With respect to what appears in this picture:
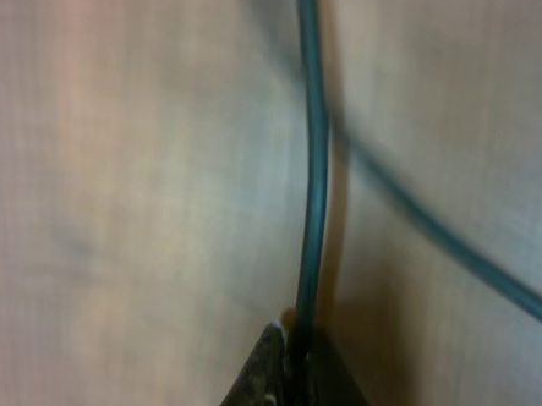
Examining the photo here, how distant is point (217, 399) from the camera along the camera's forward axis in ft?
0.372

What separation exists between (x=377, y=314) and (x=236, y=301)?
37 millimetres

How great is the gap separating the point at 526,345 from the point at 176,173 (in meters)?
0.094

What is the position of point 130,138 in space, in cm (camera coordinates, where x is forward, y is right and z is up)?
(11.1, -3.8, 1.8)

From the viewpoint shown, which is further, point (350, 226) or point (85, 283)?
point (85, 283)

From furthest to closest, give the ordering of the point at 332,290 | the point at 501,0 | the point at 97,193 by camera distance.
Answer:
the point at 97,193 → the point at 332,290 → the point at 501,0

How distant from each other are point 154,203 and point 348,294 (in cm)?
5.7

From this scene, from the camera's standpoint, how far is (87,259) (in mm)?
122

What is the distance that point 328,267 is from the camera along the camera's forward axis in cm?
9.7

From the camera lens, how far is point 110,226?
0.386 feet

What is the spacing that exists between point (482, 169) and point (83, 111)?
0.345 feet

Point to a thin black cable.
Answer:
[319, 163]

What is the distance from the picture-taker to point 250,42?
9.6cm

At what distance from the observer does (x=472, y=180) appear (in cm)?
8.3

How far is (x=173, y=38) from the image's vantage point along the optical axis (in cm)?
10.3

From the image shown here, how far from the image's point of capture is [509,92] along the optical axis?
3.08 inches

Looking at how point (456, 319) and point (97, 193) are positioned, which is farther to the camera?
point (97, 193)

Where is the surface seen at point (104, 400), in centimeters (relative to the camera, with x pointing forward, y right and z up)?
(12.8, -5.2, -6.2)
